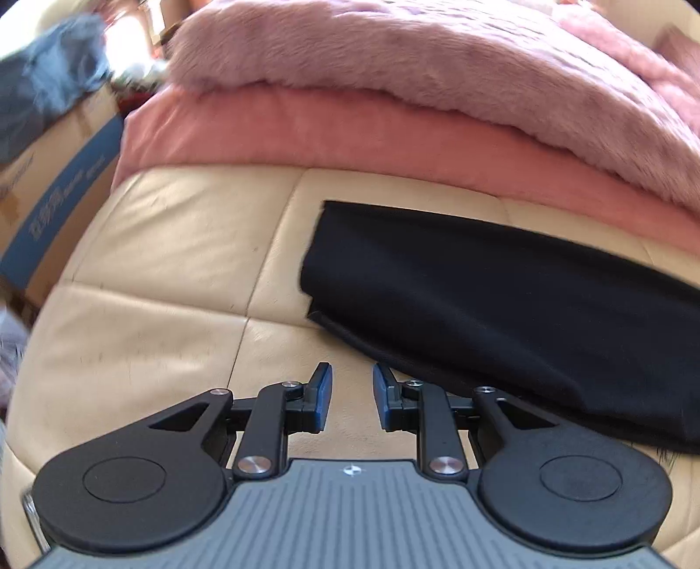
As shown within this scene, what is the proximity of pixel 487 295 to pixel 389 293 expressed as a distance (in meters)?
0.068

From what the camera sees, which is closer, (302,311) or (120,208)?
(302,311)

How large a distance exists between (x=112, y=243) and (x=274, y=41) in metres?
0.240

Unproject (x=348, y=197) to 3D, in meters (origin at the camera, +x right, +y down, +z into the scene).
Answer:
(-0.003, -0.080, 0.263)

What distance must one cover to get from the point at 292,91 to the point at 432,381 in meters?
0.291

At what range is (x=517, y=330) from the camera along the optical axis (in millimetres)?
191

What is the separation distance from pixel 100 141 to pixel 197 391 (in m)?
1.019

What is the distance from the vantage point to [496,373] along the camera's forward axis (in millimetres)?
174

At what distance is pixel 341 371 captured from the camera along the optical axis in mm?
186

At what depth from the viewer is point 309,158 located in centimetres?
28.3

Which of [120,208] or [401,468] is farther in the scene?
[120,208]

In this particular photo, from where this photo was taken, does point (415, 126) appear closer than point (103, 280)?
No

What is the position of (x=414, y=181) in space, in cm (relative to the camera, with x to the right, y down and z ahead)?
(5.7, -10.1, 27.7)

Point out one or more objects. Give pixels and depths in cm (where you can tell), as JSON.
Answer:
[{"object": "seat", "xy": [153, 272], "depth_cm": 22.0}, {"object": "pink furry blanket", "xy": [438, 66], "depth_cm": 23.6}, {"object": "pants", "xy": [503, 307], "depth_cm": 20.1}, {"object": "cardboard box", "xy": [57, 188]}, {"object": "salmon blanket", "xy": [306, 131], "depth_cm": 28.0}]

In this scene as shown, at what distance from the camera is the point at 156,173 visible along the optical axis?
285mm

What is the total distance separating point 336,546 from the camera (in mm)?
40

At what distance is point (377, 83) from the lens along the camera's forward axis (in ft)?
0.848

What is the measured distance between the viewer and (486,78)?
0.235 metres
